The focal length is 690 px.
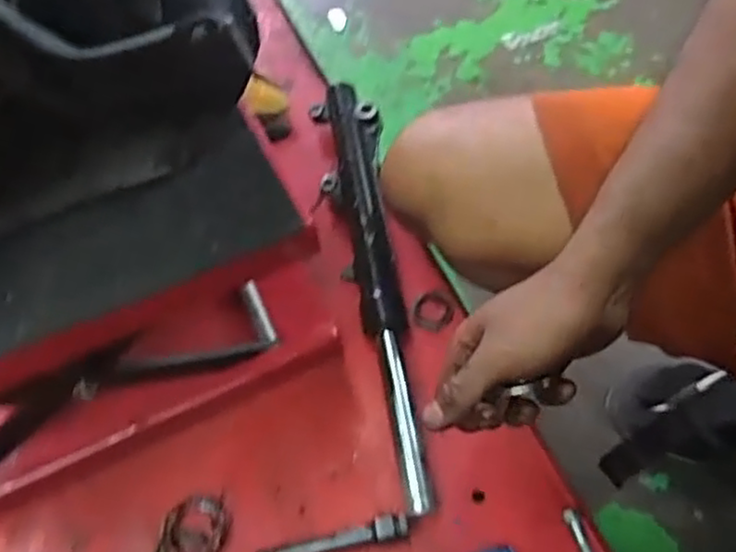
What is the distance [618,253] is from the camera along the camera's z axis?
37.9 centimetres

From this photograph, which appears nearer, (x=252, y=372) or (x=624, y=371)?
(x=252, y=372)

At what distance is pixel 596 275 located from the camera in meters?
0.38

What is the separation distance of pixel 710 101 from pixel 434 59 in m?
0.72

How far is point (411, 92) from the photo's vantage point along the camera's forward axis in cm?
98.2

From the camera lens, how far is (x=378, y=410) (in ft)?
2.03

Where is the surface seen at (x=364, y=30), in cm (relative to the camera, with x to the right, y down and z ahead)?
(-0.5, -36.7, 103.4)

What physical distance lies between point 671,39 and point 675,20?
0.128ft

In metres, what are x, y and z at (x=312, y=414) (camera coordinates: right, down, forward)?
(-0.050, 0.124, 0.617)

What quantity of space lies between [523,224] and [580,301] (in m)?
0.15

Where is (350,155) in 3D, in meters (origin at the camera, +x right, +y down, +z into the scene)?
(-0.018, -0.123, 0.709)

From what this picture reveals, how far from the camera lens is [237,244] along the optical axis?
0.46m

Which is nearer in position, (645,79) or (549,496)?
(549,496)

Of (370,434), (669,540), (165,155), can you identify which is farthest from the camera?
(669,540)

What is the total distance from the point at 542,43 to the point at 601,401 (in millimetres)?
555

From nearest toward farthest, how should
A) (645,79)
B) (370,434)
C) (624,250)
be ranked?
1. (624,250)
2. (370,434)
3. (645,79)

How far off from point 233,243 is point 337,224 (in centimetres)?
24.1

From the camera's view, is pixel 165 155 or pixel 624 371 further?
pixel 624 371

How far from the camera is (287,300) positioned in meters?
0.63

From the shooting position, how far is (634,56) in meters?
1.00

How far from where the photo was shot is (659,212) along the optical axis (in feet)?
1.23

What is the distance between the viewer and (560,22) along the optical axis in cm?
104.6

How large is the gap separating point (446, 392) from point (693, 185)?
0.585ft
